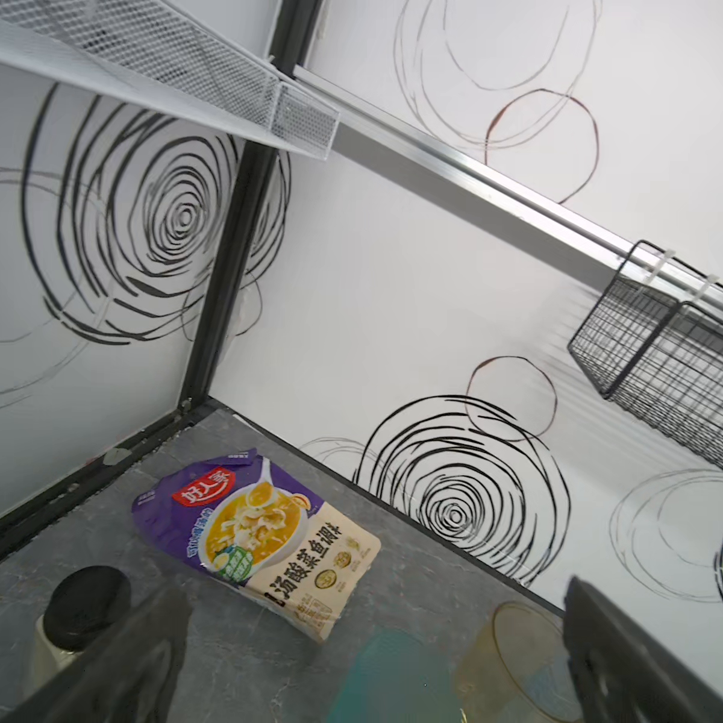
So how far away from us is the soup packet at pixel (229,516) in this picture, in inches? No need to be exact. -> Roughly 17 inches.
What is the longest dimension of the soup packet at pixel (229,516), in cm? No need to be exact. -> Roughly 23 centimeters.
